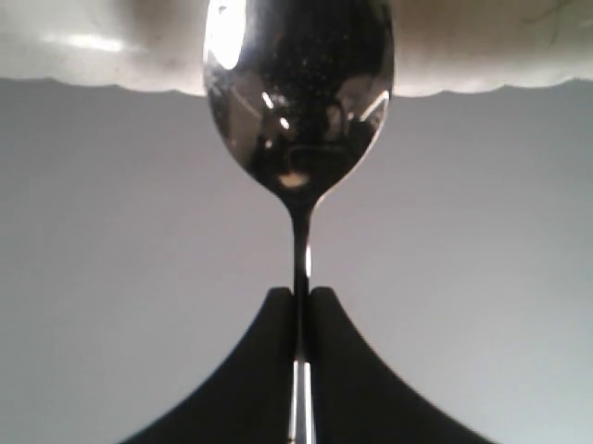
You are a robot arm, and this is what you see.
Operator: Which has more distance from the camera: the surface at x=248, y=289 or the spoon at x=296, y=102?
Robot: The surface at x=248, y=289.
Operator: the surface at x=526, y=161 further than 100 centimetres from cam
Robot: Nope.
Operator: Report the depth value at the surface at x=68, y=192. Round it.
Robot: 59 centimetres.
Operator: So how far away from us is the surface at x=124, y=236 in this picture? Round it.
Robot: 59 centimetres.
Operator: What's the distance to the surface at x=553, y=323 from the camera position? Round it.
Robot: 58 centimetres.
Operator: Need depth of the surface at x=25, y=282 from the camera. Round it.
Robot: 59 centimetres.
Operator: Need depth of the surface at x=101, y=329 from the camera. Round it.
Robot: 60 centimetres.
